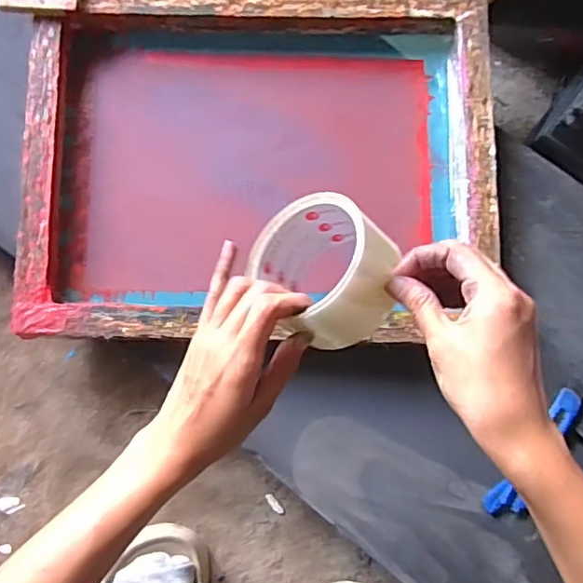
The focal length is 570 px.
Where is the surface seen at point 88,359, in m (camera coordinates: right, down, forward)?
(-0.214, 0.072, 0.588)

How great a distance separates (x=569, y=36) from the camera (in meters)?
0.76

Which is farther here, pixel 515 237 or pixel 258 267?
pixel 515 237

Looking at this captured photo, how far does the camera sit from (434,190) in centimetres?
59.5

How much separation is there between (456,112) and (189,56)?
0.28 m

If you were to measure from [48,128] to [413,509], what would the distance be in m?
0.50

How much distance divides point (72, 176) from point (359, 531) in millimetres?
448

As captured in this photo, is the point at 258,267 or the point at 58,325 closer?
the point at 258,267

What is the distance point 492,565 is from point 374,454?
152mm

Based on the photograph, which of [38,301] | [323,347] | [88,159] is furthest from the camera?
[88,159]

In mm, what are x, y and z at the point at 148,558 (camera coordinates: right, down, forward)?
(-135, 252, 522)

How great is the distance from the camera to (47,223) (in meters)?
0.54

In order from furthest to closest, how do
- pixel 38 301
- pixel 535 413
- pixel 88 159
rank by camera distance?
1. pixel 88 159
2. pixel 38 301
3. pixel 535 413

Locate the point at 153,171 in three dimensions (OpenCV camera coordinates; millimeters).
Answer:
(-141, -121, 581)

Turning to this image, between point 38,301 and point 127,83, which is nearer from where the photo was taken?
point 38,301

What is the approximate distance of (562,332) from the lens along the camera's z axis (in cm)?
57.5

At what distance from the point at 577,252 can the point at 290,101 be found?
323 millimetres

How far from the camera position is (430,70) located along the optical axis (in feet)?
2.03

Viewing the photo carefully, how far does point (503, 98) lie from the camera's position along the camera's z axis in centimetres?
69.6

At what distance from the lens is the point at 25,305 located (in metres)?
0.52

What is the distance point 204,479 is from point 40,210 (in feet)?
1.04

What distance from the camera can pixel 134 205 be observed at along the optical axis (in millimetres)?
575

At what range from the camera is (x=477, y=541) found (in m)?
0.54
